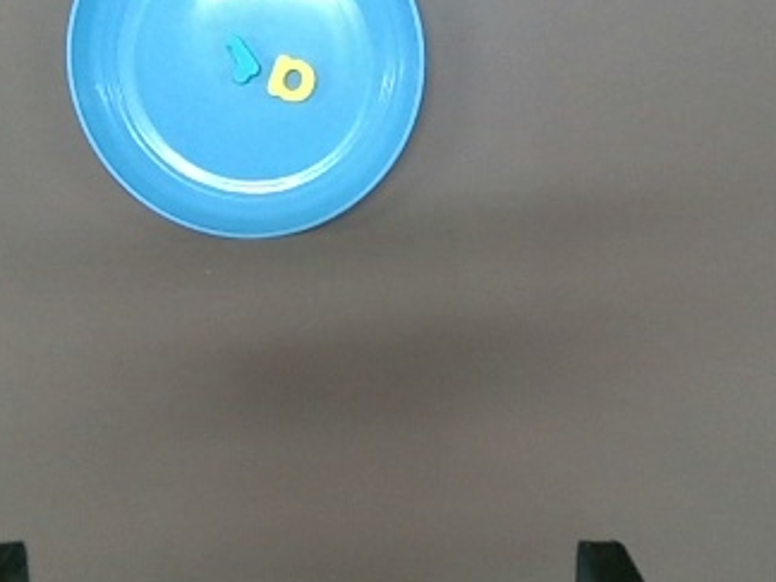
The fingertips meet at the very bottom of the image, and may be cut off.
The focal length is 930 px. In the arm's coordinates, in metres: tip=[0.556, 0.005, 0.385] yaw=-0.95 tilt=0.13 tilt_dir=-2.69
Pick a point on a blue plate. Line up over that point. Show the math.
Blue plate: pixel (247, 46)
Spot straight below the gripper: (360, 178)
Error right in the image ~ -0.063 m
Error up in the image ~ 0.075 m
Image right, in the arm's axes = (cos(yaw), sin(yaw)) = (cos(-0.95), sin(-0.95)) = (0.582, -0.813)
Image up, in the arm's axes = (-sin(yaw), cos(yaw)) = (0.813, 0.582)
Move = error right * image right + error up * image up = -0.063 * (0.582, -0.813) + 0.075 * (0.813, 0.582) = (0.024, 0.095) m
Target = tip + move = (0.556, 0.005) + (0.024, 0.095) = (0.580, 0.100) m
Length of the move = sqrt(0.024**2 + 0.095**2) = 0.098 m
Already lined up (within 0.02 m)? 0.098 >= 0.02, so no
